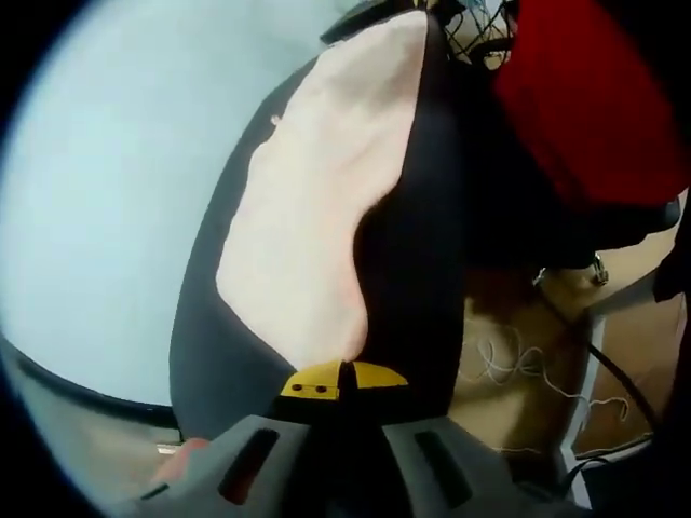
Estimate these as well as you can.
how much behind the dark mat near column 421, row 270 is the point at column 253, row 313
about 7.7 cm
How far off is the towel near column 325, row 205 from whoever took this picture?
about 18.3 cm
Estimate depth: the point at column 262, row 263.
about 21.8 cm
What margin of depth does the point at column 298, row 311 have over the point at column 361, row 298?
about 2.6 cm
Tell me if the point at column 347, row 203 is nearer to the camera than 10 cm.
nope
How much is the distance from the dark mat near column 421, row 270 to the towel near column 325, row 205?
about 9.7 cm
